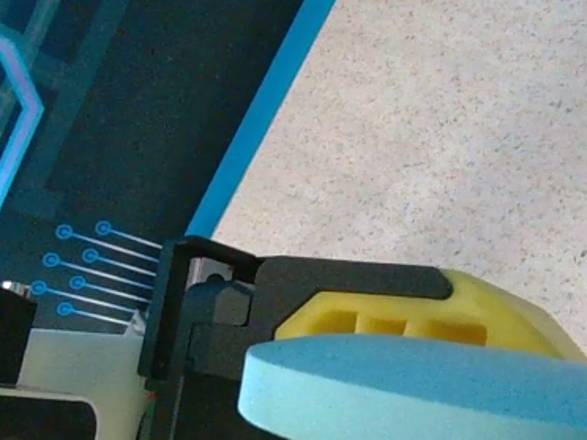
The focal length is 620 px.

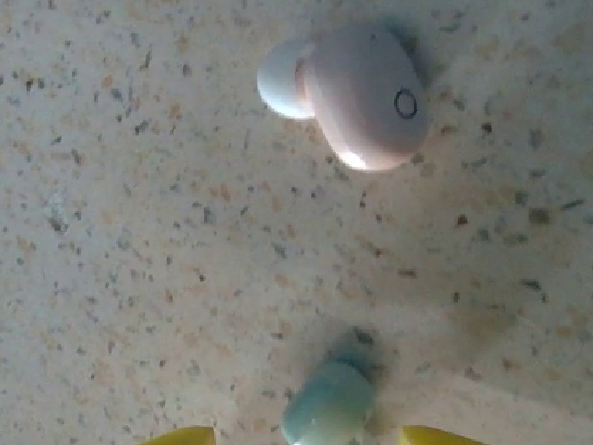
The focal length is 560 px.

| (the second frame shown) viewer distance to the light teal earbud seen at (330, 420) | 10.6 centimeters |
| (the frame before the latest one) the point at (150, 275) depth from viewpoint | 78.2 centimeters |
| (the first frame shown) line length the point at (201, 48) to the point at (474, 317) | 65.3 centimeters |
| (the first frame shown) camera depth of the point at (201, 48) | 70.7 centimeters |
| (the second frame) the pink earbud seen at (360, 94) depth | 7.7 centimeters |
